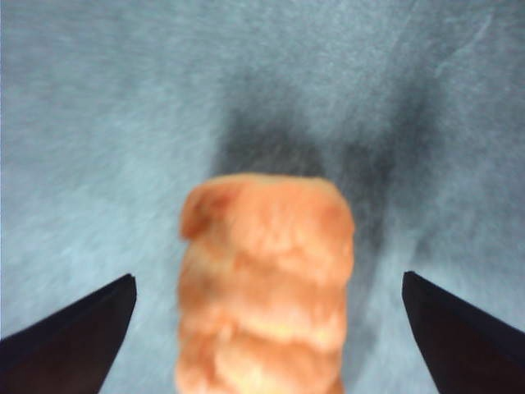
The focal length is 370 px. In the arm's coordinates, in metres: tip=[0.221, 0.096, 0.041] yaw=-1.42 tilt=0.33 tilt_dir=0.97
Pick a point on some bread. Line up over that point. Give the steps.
Bread: pixel (267, 287)
Going straight down, the gripper lands at: (272, 284)
Error right in the image ≈ 0.003 m
Error up in the image ≈ 0.008 m
Image right, in the arm's axes = (cos(yaw), sin(yaw)) = (cos(-1.42), sin(-1.42)) = (0.150, -0.989)
Image up, in the arm's axes = (-sin(yaw), cos(yaw)) = (0.989, 0.150)
Move = error right × image right + error up × image up = 0.003 × (0.150, -0.989) + 0.008 × (0.989, 0.150) = (0.008, -0.002) m
New position = tip + move = (0.221, 0.096) + (0.008, -0.002) = (0.229, 0.094) m
Length of the move = √(0.008² + (-0.002)²) = 0.008 m
Lined up before the move (within 0.02 m)? 0.008 < 0.02, so yes
